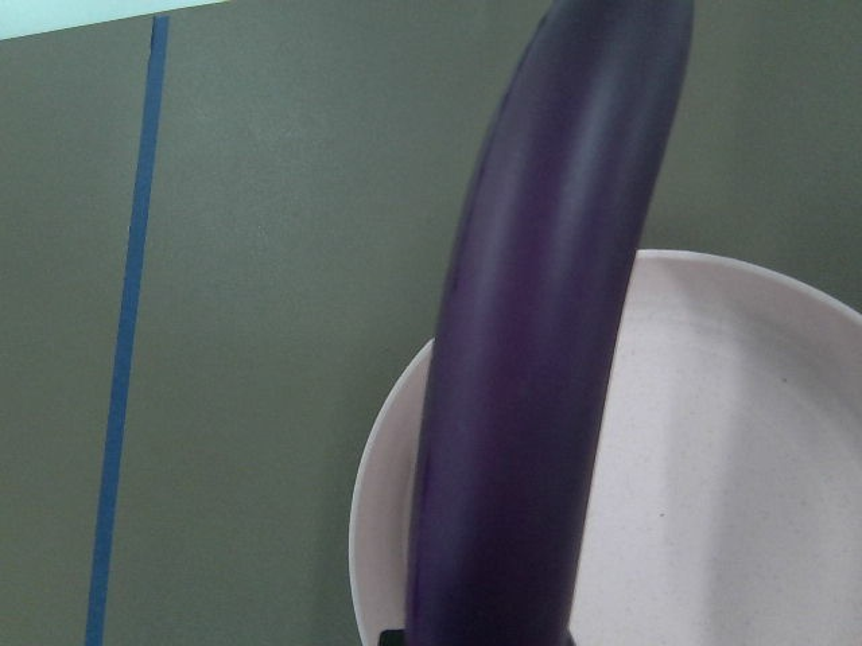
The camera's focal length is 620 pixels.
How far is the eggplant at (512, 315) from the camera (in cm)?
8.8
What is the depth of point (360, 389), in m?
0.270
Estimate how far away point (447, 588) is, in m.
0.091
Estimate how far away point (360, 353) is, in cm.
27.2
